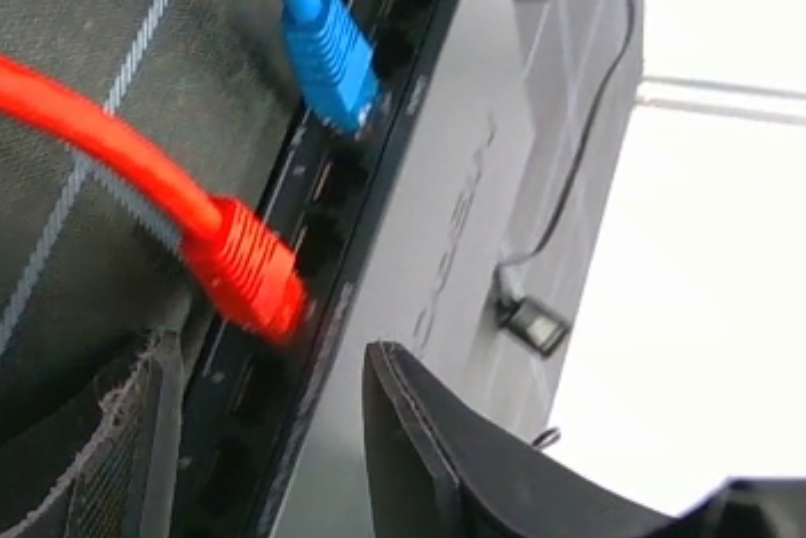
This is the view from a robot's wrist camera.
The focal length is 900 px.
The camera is 8.2 centimetres above the table.
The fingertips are 1.9 centimetres off the table.
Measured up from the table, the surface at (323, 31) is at 1.6 centimetres.
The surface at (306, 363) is 2.2 centimetres above the table.
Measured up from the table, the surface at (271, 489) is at 2.3 centimetres.
